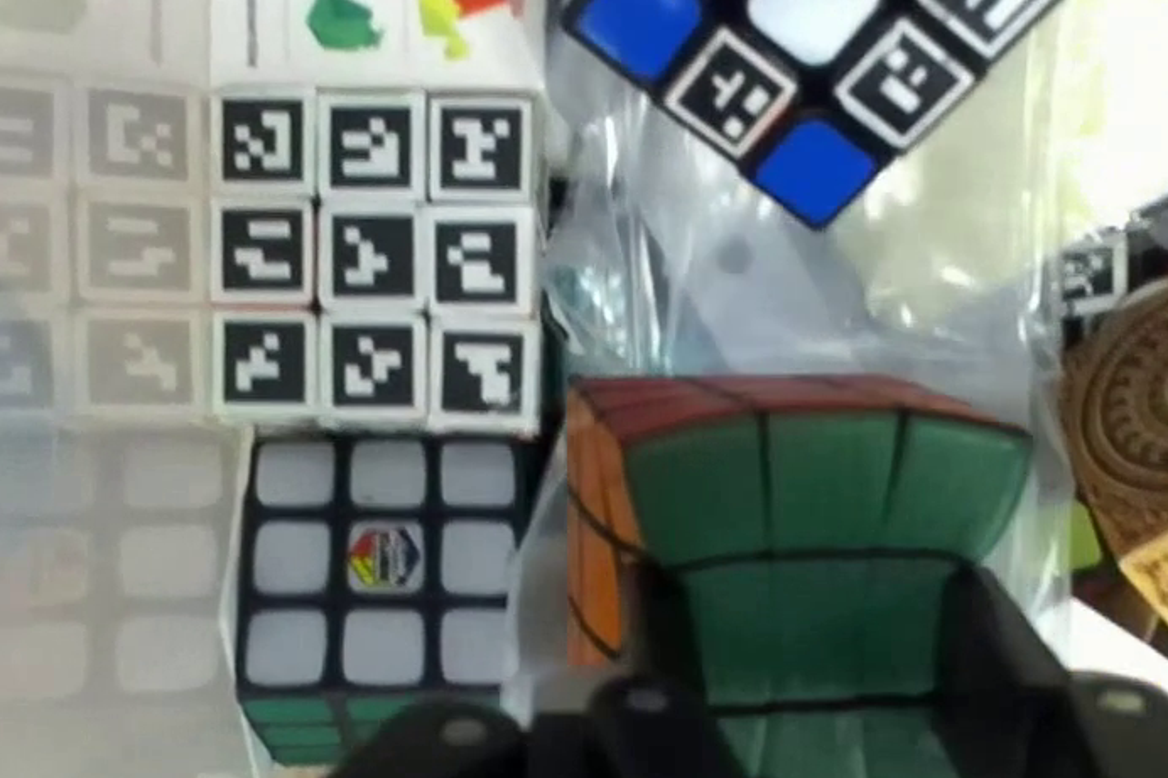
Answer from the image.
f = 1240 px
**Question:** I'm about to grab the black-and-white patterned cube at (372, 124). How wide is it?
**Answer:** 17 mm

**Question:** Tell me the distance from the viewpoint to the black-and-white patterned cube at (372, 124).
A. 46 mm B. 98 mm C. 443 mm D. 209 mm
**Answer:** D

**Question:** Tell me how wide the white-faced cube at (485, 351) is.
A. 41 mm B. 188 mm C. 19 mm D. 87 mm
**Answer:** C

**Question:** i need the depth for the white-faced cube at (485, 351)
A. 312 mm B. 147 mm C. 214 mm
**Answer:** C

